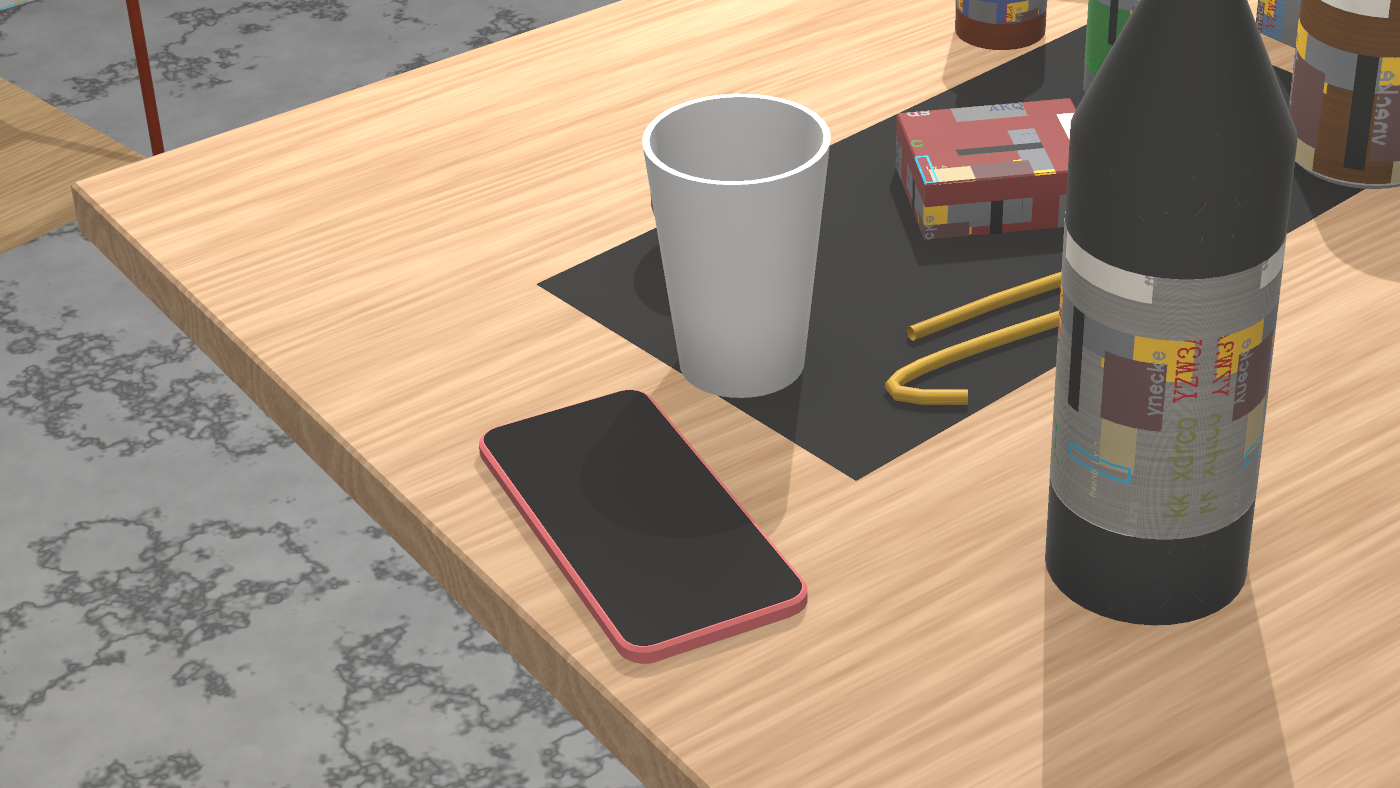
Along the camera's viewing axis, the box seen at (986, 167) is 1156mm out.
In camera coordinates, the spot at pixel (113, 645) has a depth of 1922mm.
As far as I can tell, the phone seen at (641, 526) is 979mm from the camera.
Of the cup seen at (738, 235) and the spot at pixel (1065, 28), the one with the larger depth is the spot at pixel (1065, 28).
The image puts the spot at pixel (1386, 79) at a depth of 1152mm.
